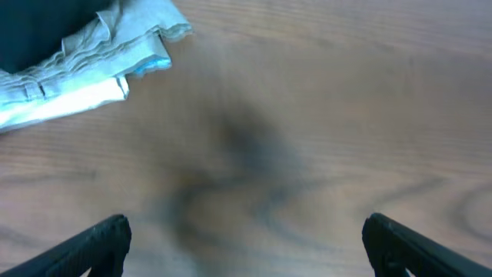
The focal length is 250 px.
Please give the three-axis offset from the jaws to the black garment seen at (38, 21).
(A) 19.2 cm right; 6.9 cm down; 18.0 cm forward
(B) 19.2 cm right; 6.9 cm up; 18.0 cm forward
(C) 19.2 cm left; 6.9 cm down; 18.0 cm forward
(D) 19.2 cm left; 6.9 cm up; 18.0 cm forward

(D) 19.2 cm left; 6.9 cm up; 18.0 cm forward

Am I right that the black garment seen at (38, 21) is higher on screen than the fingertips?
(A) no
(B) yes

(B) yes

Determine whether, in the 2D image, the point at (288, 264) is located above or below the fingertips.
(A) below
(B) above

(A) below

